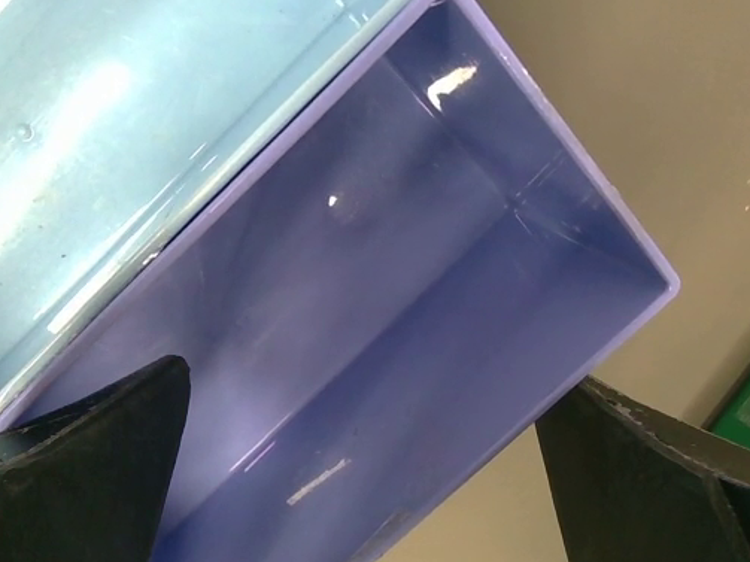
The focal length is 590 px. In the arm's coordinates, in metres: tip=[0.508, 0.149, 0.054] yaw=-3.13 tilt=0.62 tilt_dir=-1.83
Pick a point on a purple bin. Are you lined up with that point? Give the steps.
Purple bin: at (424, 261)
Going straight down, the gripper lands at: (341, 329)
Error right in the image ≈ 0.024 m
Error up in the image ≈ 0.021 m
Image right, in the arm's axes = (cos(yaw), sin(yaw)) = (cos(-3.13), sin(-3.13)) = (-1.000, -0.012)
Image up, in the arm's axes = (-sin(yaw), cos(yaw)) = (0.012, -1.000)
Move = error right * image right + error up * image up = 0.024 * (-1.000, -0.012) + 0.021 * (0.012, -1.000) = (-0.024, -0.021) m
New position = tip + move = (0.508, 0.149) + (-0.024, -0.021) = (0.484, 0.128) m
Distance to move = sqrt((-0.024)^2 + (-0.021)^2) = 0.032 m
Lined up (within 0.02 m)? 0.032 >= 0.02, so no
